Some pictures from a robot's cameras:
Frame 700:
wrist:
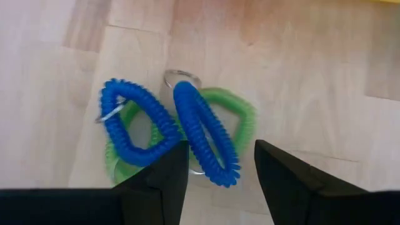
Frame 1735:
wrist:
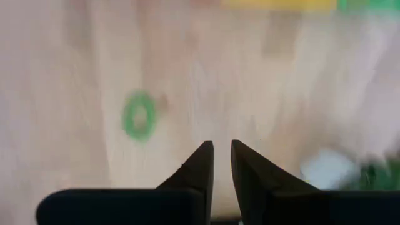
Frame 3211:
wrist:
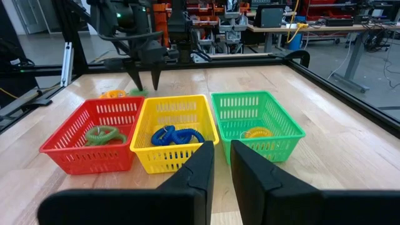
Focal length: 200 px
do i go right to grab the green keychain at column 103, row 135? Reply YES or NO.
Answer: NO
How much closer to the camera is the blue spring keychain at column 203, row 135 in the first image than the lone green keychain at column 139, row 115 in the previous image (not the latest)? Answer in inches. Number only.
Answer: 5.2
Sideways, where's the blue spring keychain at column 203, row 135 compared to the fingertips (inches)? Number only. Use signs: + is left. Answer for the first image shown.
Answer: +0.4
